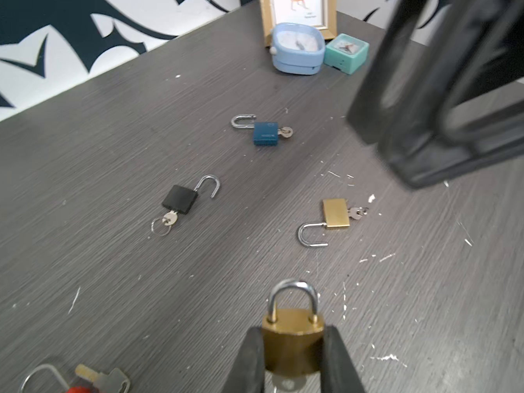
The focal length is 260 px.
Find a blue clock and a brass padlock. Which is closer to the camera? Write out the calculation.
Blue clock: at (297, 42), depth ≈ 45.6 cm
Brass padlock: at (292, 326), depth ≈ 8.7 cm
Compare the depths: 8.7 < 45.6
Closer to the camera: brass padlock
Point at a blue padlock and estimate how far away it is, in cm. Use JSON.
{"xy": [266, 131], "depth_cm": 37.4}
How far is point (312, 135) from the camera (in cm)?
39.0
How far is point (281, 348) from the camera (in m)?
0.087
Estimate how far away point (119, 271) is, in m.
0.277
